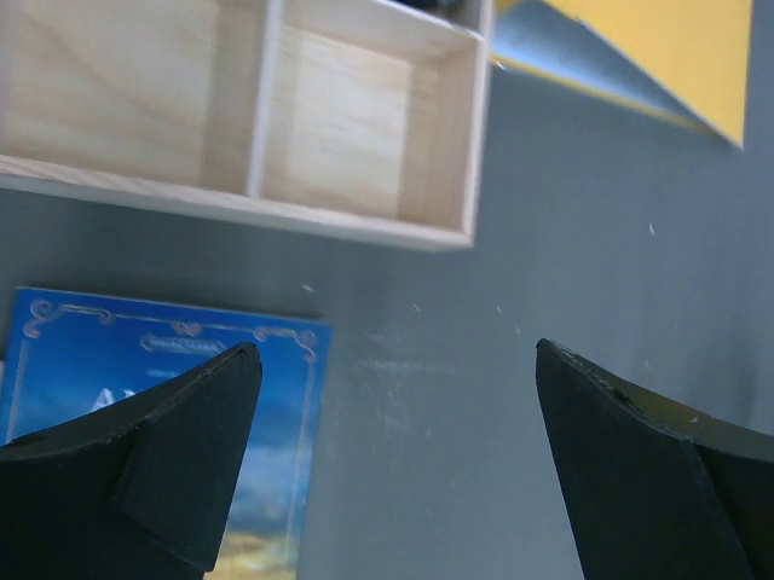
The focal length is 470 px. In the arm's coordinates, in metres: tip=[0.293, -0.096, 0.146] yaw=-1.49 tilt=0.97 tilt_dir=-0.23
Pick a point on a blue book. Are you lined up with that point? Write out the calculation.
Blue book: pixel (85, 351)
Spot straight below the gripper: (310, 332)
Offset right in the image ≈ -0.107 m
Offset up in the image ≈ -0.006 m
Image right, in the arm's axes = (cos(yaw), sin(yaw)) = (cos(-1.49), sin(-1.49)) = (0.081, -0.997)
Image up, in the arm's axes = (-sin(yaw), cos(yaw)) = (0.997, 0.081)
Move = offset right · image right + offset up · image up = -0.107 · (0.081, -0.997) + (-0.006) · (0.997, 0.081) = (-0.015, 0.106) m
Target = tip + move = (0.293, -0.096) + (-0.015, 0.106) = (0.278, 0.010) m
Distance to move = √((-0.015)² + 0.106²) = 0.107 m
Lined up (within 0.02 m)? 0.107 ≥ 0.02, so no
